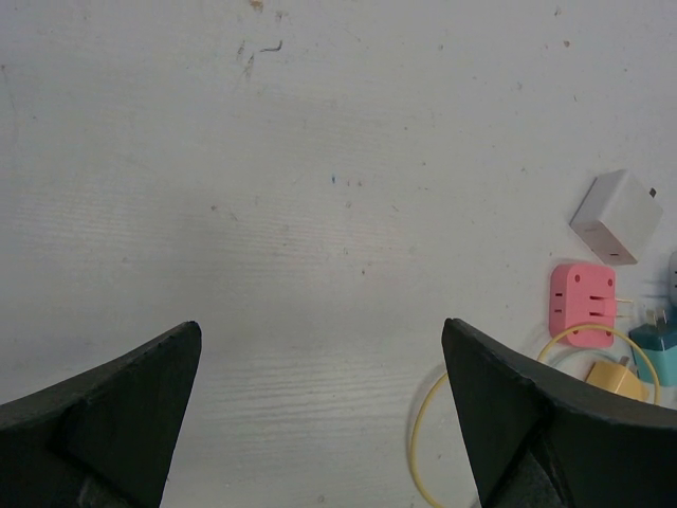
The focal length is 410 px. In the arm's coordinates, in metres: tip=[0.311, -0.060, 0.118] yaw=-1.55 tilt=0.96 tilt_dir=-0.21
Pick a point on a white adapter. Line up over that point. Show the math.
White adapter: at (617, 217)
Going straight down, the gripper lands at: (273, 310)
Error right in the picture ≈ 0.260 m
Error up in the picture ≈ 0.070 m
Picture right, in the arm's axes = (cos(yaw), sin(yaw)) = (cos(-1.55), sin(-1.55)) = (0.021, -1.000)
Picture up, in the arm's axes = (-sin(yaw), cos(yaw)) = (1.000, 0.021)
Move = error right × picture right + error up × picture up = 0.260 × (0.021, -1.000) + 0.070 × (1.000, 0.021) = (0.075, -0.259) m
Target = tip + move = (0.311, -0.060) + (0.075, -0.259) = (0.386, -0.319) m
Length of the move = √(0.075² + (-0.259)²) = 0.270 m
Lined up to begin with (within 0.02 m)? 0.270 ≥ 0.02, so no
